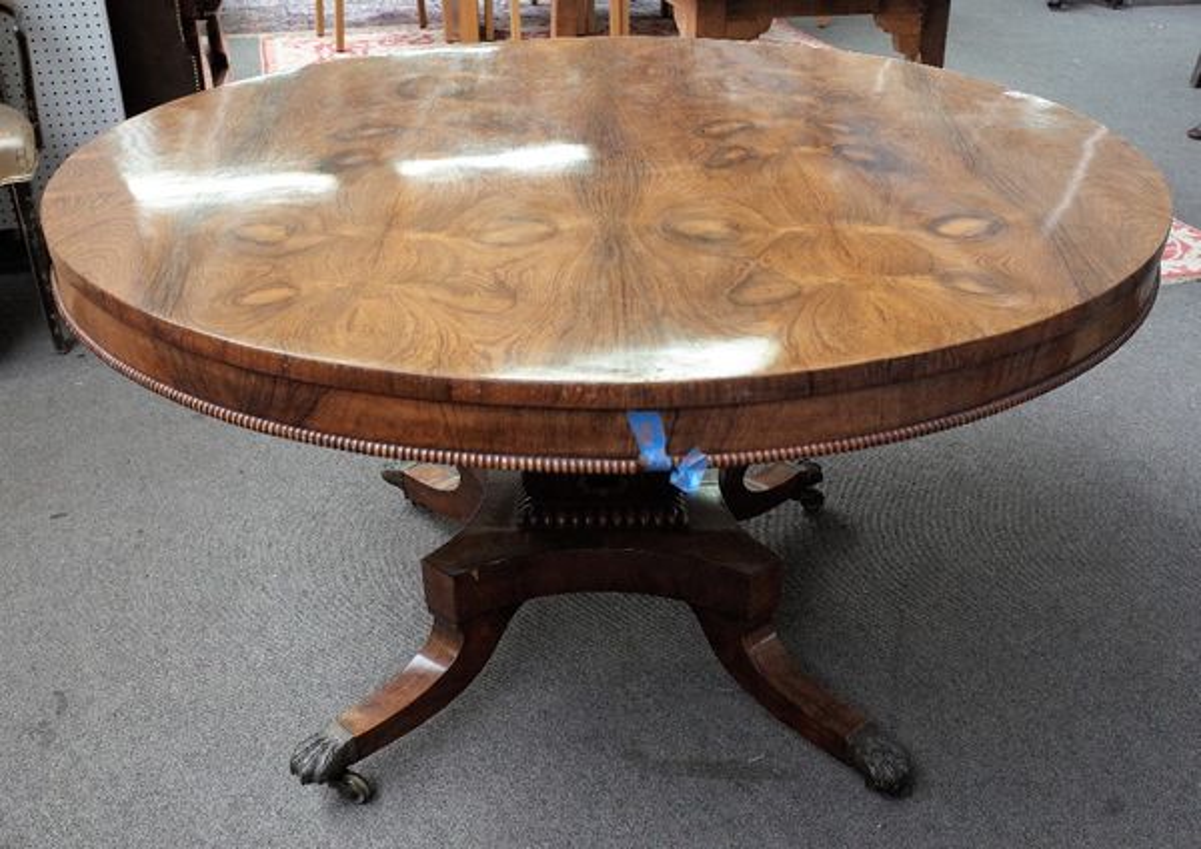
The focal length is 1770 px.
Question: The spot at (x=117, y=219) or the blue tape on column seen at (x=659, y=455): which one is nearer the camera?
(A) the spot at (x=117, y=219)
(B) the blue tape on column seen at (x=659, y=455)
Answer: (B) the blue tape on column seen at (x=659, y=455)

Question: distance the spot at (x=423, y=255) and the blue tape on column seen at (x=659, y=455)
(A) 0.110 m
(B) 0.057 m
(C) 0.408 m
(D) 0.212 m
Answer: (C) 0.408 m

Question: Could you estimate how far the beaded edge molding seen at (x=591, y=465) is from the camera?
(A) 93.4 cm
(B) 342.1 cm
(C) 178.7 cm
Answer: (C) 178.7 cm

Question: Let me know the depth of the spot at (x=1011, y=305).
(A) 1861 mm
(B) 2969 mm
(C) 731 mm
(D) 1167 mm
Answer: (A) 1861 mm

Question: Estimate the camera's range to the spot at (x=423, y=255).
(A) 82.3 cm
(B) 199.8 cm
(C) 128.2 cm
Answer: (B) 199.8 cm

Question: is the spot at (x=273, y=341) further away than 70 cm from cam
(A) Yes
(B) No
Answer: (A) Yes

